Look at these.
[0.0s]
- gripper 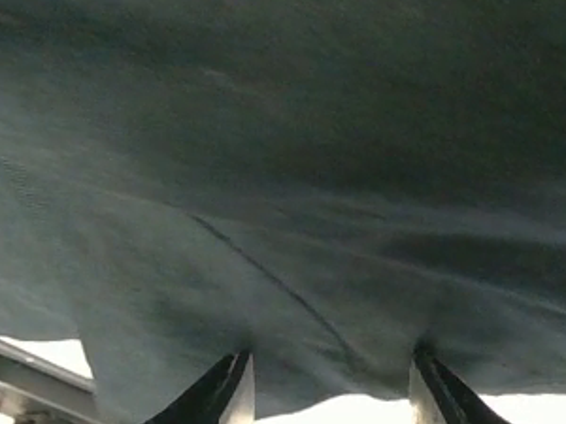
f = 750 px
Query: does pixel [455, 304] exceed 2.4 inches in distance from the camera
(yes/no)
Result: yes
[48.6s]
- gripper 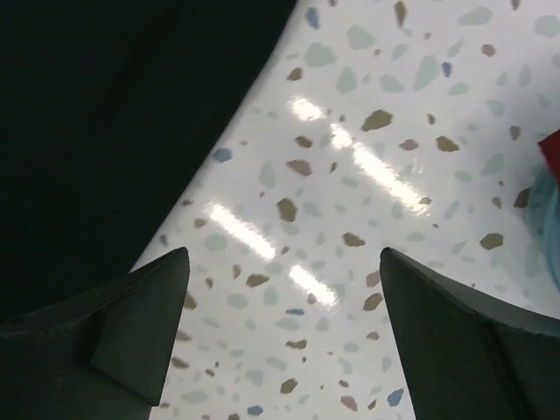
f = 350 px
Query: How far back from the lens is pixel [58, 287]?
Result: 12.7 inches
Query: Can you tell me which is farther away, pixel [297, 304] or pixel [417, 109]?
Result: pixel [297, 304]
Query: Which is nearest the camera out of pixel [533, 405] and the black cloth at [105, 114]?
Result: pixel [533, 405]
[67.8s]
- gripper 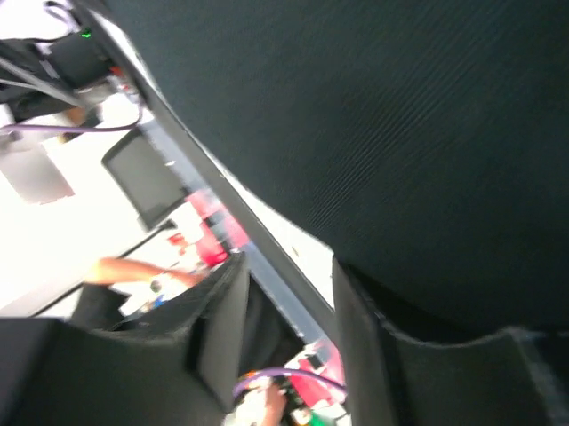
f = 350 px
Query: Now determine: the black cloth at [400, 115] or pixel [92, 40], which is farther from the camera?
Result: pixel [92, 40]
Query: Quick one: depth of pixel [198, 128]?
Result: 6.0 inches
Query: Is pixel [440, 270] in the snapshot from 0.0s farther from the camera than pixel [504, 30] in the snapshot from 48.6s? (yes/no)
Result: no
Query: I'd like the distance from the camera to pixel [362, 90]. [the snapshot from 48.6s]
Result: 10.5 inches
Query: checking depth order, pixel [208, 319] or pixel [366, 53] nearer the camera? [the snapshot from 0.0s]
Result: pixel [366, 53]
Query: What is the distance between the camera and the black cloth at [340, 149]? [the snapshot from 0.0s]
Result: 3.7 inches
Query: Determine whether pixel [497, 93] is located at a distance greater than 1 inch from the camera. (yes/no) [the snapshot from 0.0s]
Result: yes
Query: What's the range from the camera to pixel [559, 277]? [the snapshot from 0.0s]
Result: 4.0 inches
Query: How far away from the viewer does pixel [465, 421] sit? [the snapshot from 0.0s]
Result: 3.9 inches
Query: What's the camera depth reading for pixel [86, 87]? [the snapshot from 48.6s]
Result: 10.9 inches
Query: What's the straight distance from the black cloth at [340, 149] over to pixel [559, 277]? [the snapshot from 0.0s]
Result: 1.5 inches
